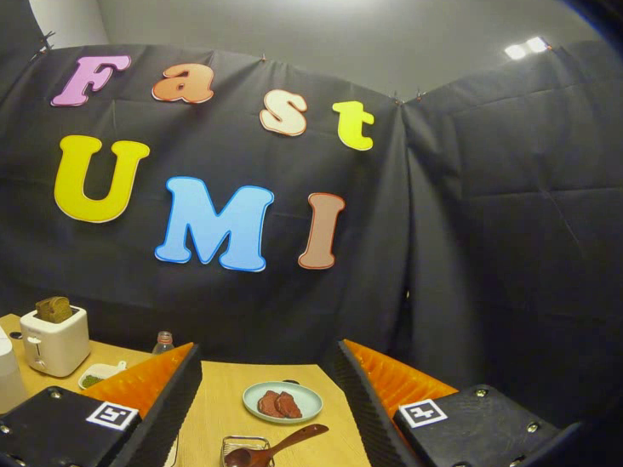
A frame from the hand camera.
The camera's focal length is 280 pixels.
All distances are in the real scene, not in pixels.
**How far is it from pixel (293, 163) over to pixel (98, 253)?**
Roughly 75.9 cm

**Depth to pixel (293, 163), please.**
Roughly 96.2 cm

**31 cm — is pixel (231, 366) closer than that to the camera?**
No

